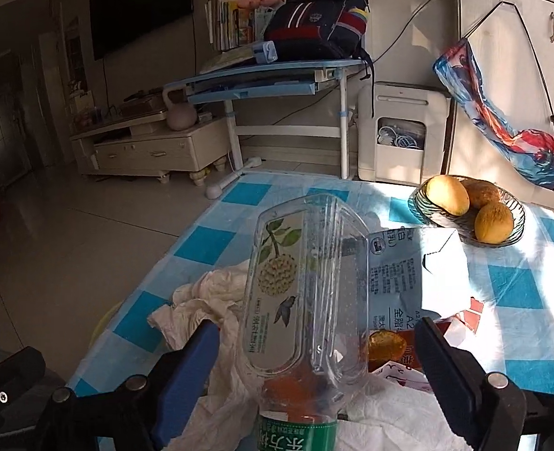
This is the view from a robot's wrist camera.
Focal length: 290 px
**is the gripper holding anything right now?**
It doesn't look like it; the dark fingers are open on either side of a clear plastic bottle with visible gaps.

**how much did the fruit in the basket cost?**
I can't tell what the fruit cost from a photo.

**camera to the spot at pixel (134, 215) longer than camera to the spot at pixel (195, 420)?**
Yes

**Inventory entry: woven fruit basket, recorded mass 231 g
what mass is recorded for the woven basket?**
The inventory entry lists it at 231 g.

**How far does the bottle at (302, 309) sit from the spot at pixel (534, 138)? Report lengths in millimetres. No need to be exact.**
1135 mm

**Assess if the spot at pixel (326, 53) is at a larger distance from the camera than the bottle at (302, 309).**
Yes

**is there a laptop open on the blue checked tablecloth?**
No, there's no laptop visible on the tablecloth.

